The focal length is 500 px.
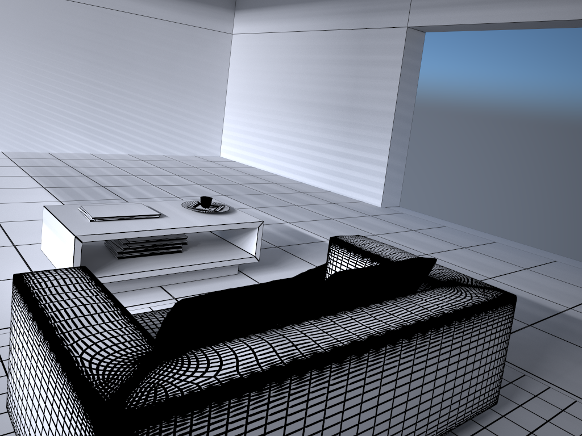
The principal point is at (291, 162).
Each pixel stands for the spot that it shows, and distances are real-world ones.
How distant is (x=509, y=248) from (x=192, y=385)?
455 cm

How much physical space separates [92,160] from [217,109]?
259 cm

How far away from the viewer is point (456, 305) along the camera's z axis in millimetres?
1805

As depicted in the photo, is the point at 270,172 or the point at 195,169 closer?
the point at 195,169

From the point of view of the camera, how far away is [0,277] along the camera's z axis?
9.46 feet

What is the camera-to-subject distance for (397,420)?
1596 millimetres

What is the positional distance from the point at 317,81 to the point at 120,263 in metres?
4.83

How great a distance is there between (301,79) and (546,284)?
179 inches

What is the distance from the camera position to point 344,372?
1.38 meters

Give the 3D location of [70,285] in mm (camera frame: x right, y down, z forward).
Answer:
(-697, 388, 1581)

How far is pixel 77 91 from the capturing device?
7481mm

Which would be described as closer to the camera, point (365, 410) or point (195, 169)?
point (365, 410)

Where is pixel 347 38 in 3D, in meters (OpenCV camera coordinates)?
(0.76, -1.67, 6.75)

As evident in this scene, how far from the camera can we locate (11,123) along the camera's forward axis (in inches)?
276

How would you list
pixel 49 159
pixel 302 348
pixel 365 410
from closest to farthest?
1. pixel 302 348
2. pixel 365 410
3. pixel 49 159

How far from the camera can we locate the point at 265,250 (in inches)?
156

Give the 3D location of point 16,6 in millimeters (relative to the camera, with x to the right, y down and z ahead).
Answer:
(-3730, -2117, 6799)

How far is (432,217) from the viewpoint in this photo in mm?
6047

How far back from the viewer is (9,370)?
1.64 metres

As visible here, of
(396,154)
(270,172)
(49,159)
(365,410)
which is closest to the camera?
(365,410)

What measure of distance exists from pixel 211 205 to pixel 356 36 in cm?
396

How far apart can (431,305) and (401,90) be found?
465cm

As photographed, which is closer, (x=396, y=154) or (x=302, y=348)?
(x=302, y=348)
